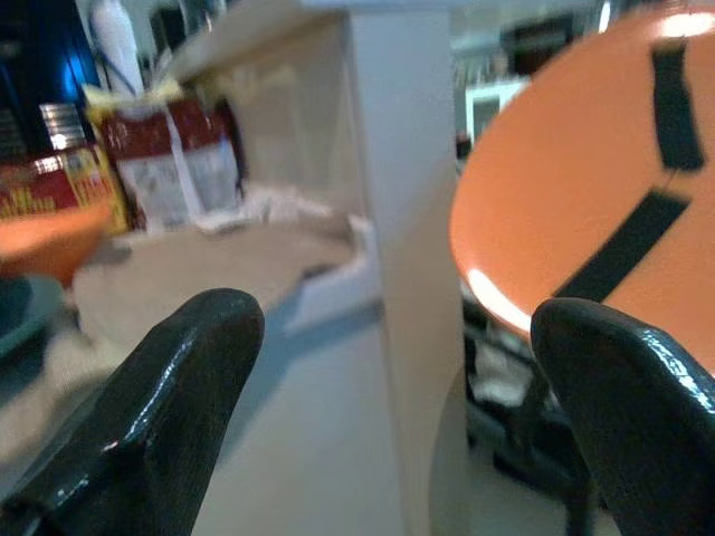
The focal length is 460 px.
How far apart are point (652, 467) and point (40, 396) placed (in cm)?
31.8

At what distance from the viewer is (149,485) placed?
60 millimetres

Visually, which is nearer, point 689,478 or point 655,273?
point 689,478

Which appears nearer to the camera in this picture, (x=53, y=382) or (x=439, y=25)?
(x=53, y=382)

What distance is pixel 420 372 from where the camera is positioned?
1.648 ft

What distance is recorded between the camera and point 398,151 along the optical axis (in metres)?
0.400

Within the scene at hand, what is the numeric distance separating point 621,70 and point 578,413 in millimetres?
278

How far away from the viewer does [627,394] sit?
0.072 meters

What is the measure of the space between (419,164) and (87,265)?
13.97 inches

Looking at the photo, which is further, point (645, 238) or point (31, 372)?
point (31, 372)

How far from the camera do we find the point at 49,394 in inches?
10.47

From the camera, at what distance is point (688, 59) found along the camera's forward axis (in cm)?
26.0

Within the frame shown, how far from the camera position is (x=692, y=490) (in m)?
0.061

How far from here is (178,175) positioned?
0.642m

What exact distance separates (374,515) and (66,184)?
0.577 m

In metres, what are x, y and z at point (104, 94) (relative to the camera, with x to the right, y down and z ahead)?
(-0.426, -0.284, 0.745)

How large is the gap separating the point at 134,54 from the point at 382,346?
70.7cm

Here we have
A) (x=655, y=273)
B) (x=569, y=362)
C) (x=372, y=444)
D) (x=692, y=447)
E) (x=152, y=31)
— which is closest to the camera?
(x=692, y=447)

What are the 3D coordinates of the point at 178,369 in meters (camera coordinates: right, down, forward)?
(-0.027, 0.015, 0.067)

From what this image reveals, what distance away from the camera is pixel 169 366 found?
67mm

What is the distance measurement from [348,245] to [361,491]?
0.957 ft

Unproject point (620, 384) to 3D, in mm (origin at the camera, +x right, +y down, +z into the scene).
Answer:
(41, 19, 73)

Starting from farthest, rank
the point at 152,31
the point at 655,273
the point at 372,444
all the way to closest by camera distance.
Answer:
the point at 152,31 > the point at 372,444 > the point at 655,273
